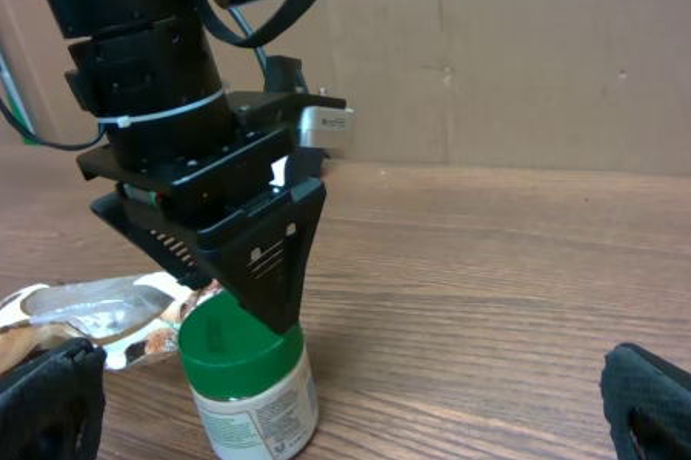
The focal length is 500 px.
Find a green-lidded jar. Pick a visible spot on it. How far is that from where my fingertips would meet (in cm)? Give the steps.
Where the fingertips would meet: pixel (364, 367), depth ~ 9.5 cm
Green-lidded jar: pixel (248, 370), depth ~ 24.9 cm
Ahead = object depth - fingertip depth = 24.9 - 9.5 = 15.4 cm
Right of the fingertips ~ -5.8 cm
Down from the fingertips ~ 5.8 cm
Total distance = sqrt(ahead**2 + right**2 + down**2) = sqrt(15.4**2 + (-5.8)**2 + 5.8**2) = 17.4 cm
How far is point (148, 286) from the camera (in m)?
0.365
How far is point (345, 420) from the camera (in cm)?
30.8
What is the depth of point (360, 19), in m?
0.615
